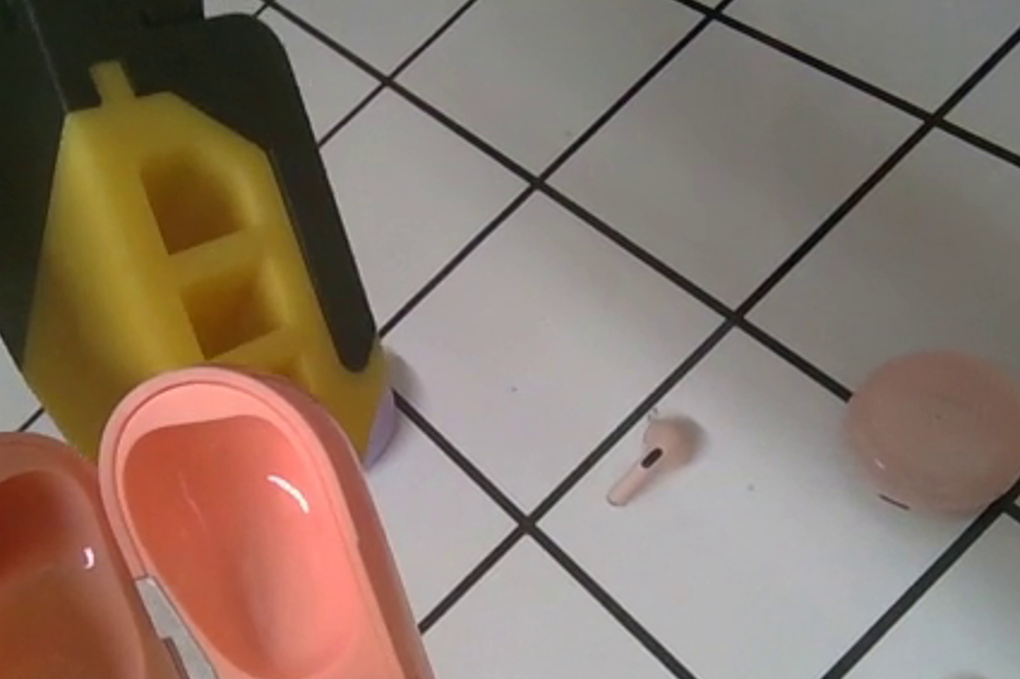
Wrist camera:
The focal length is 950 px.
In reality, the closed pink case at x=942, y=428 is 0.047m wide.
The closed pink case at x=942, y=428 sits 0.267m from the camera.
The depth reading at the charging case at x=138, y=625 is 0.092m.
